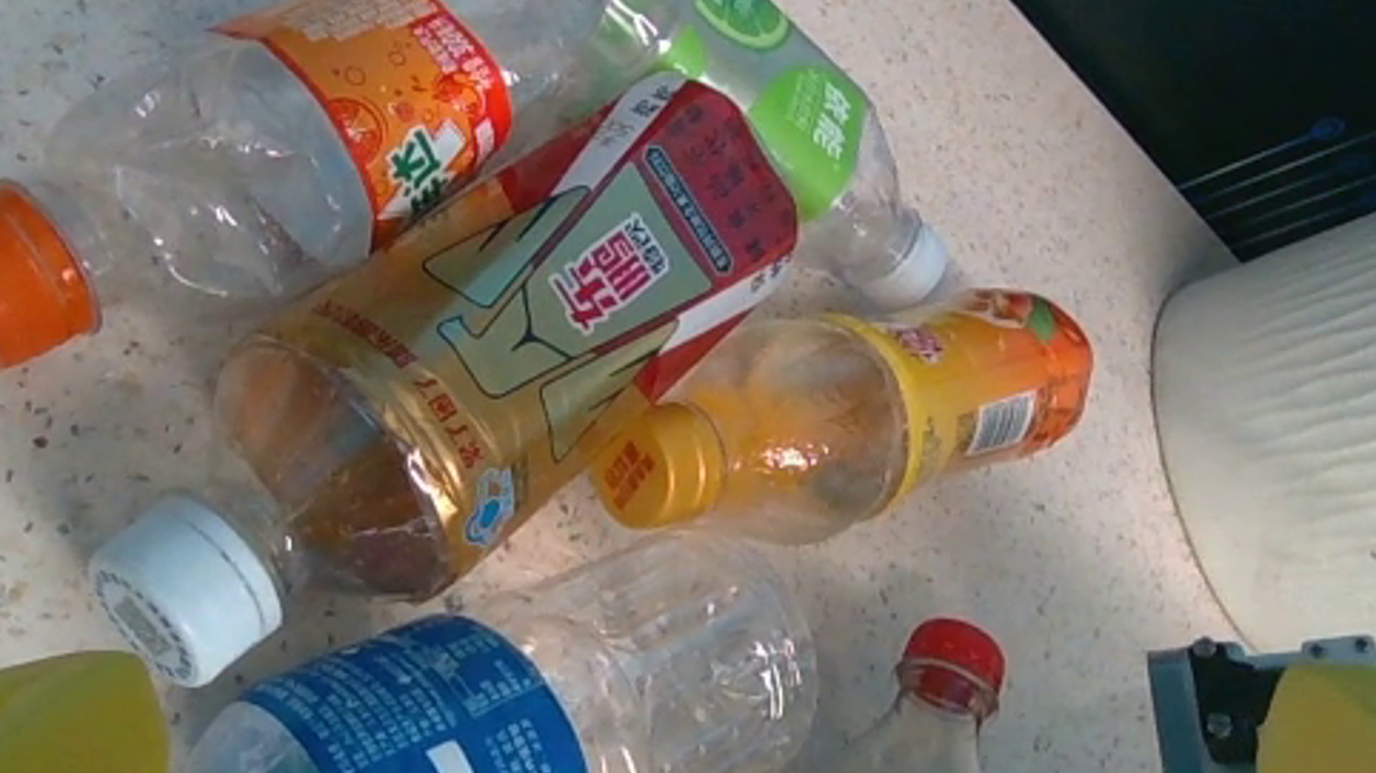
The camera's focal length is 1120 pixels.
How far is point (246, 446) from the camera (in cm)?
22.5
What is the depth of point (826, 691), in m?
0.343
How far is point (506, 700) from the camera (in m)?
0.201
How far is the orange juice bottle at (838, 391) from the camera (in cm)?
31.7
